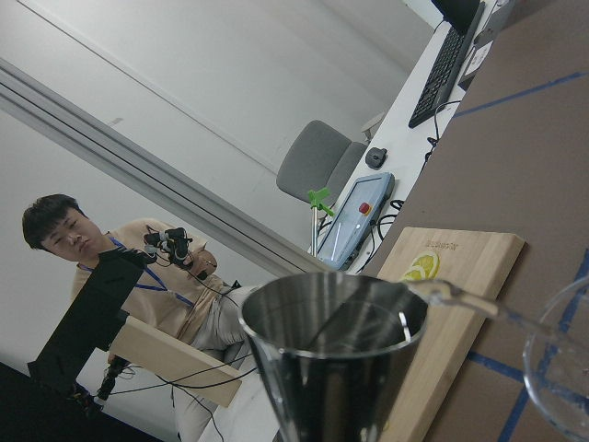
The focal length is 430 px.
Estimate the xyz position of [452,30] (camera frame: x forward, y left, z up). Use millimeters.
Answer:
(1369, -504, 617)

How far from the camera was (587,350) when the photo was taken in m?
0.352

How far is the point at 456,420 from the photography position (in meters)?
0.428

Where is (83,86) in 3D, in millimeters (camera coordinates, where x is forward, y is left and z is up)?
(2423, 1200, 779)

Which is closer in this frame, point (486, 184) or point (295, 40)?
point (486, 184)

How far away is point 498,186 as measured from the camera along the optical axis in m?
0.576

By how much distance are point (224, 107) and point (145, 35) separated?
60.5 centimetres

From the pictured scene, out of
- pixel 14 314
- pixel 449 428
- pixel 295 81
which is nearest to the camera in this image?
pixel 449 428

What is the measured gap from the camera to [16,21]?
2338mm

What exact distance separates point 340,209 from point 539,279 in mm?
873

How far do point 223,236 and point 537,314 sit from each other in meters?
0.445

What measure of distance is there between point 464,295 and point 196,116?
235.8cm

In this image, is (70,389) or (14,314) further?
(14,314)

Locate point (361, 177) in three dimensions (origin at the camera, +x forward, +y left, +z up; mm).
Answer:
(1302, -201, 141)

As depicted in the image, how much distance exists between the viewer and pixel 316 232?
1.270 metres

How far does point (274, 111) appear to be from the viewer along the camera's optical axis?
2736 millimetres

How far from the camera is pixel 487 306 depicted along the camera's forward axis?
45.3cm

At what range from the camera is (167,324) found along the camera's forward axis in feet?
5.592

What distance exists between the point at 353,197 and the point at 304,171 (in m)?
0.896

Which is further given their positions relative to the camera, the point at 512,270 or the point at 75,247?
the point at 75,247

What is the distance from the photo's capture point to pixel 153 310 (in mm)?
1693

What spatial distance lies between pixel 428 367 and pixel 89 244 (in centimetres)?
153.8

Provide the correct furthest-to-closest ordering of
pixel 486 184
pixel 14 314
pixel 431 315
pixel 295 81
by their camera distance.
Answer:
pixel 295 81, pixel 14 314, pixel 486 184, pixel 431 315
